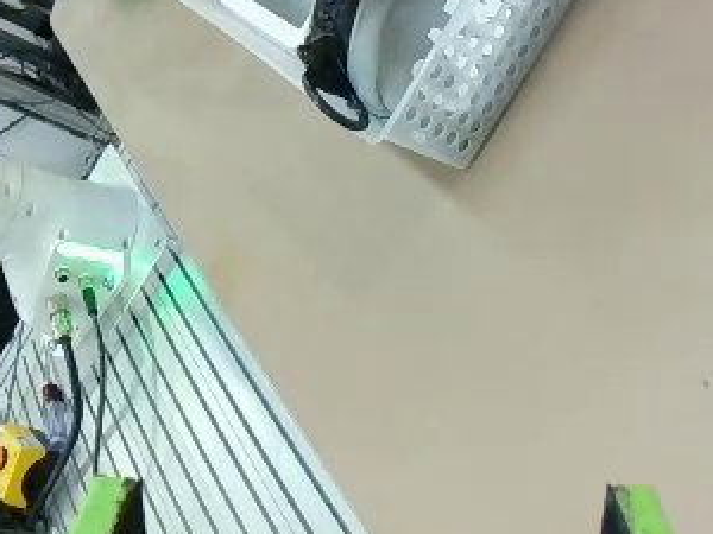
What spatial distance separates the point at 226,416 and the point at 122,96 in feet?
1.06

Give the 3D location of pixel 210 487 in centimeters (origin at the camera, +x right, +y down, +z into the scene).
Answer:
(-13.5, 20.7, 77.8)

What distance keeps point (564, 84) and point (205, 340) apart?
1.636ft

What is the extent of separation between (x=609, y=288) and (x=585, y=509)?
0.10m

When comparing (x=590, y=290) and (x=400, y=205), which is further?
(x=400, y=205)

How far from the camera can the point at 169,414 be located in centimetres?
85.0

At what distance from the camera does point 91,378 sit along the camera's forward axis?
3.127 ft

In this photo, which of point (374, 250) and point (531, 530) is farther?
point (374, 250)

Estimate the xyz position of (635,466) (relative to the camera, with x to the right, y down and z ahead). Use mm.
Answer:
(124, 89, 362)

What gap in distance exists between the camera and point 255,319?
574 mm

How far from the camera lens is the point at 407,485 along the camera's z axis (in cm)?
44.7

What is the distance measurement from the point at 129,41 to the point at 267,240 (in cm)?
36.4

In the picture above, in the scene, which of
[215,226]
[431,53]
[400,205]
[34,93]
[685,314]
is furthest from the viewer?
[34,93]

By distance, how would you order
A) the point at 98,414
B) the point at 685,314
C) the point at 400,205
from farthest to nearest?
the point at 98,414 > the point at 400,205 > the point at 685,314

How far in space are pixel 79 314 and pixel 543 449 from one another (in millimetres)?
684

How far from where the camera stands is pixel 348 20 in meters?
0.43

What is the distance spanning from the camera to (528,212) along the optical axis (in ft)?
1.44

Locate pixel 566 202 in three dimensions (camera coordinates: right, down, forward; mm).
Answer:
(106, -32, 425)

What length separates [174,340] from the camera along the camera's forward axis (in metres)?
0.87

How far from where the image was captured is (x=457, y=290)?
45.9 centimetres

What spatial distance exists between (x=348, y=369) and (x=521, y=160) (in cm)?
15.6

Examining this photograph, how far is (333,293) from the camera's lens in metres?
0.53
